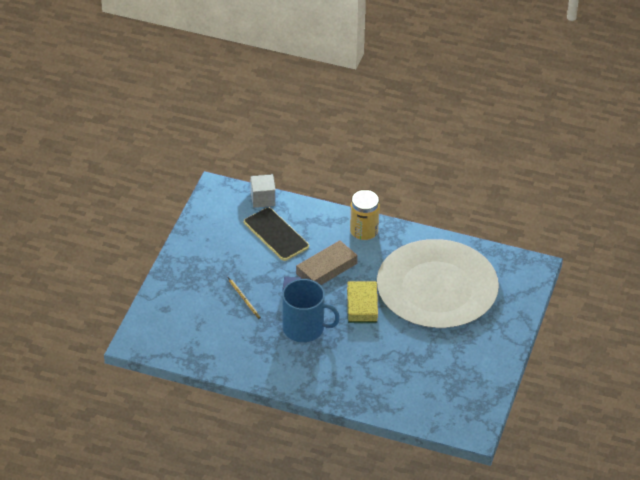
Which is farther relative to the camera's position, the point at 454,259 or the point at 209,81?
the point at 209,81

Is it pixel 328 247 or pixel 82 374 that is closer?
pixel 328 247

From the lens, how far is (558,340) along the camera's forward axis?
5.458 m

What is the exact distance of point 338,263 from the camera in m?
4.694

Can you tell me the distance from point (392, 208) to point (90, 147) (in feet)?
2.845

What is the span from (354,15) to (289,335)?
5.598 feet

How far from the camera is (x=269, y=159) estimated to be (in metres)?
5.919

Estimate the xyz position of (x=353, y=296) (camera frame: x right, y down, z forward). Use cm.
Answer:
(7.3, 12.2, 462.3)

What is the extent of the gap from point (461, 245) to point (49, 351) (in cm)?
122.7

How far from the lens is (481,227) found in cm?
574.1

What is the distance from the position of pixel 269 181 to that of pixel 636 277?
4.089 feet

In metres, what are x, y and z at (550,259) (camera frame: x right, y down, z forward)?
(0.513, 0.043, 4.750)

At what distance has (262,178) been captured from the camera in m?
4.847

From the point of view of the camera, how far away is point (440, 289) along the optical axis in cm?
467.6

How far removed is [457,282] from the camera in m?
4.692

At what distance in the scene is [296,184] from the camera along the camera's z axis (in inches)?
230.31

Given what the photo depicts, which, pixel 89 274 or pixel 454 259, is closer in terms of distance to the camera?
pixel 454 259
